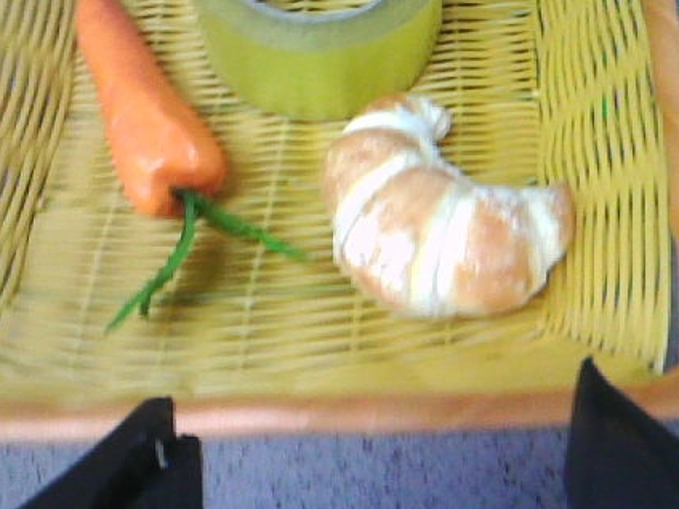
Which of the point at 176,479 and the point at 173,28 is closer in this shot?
the point at 176,479

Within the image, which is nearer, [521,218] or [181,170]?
[521,218]

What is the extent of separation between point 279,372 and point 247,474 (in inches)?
1.67

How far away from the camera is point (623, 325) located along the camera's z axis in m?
0.267

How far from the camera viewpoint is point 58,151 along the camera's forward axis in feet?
1.142

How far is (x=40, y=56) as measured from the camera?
0.356m

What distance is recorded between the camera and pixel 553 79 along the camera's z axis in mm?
343

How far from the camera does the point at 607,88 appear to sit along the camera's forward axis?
30.7cm

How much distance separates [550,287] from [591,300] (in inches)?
0.88

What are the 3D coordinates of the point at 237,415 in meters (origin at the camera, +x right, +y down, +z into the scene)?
(-0.029, 0.046, 0.230)

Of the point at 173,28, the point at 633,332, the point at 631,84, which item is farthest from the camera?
the point at 173,28

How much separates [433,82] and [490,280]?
0.420 ft

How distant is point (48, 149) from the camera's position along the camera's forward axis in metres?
0.345

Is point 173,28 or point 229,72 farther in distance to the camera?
point 173,28

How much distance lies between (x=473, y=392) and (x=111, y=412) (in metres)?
0.106

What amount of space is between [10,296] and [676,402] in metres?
0.242

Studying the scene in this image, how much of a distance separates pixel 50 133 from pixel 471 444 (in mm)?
221

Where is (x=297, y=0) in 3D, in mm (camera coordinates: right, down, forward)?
(-21, -124, 383)

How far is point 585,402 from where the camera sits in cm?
10.7

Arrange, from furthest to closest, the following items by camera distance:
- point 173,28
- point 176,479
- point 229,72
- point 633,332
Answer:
point 173,28, point 229,72, point 633,332, point 176,479

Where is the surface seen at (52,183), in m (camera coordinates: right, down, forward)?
(-0.122, -0.030, 0.340)

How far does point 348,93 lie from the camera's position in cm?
33.2

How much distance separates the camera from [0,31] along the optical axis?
0.344 m
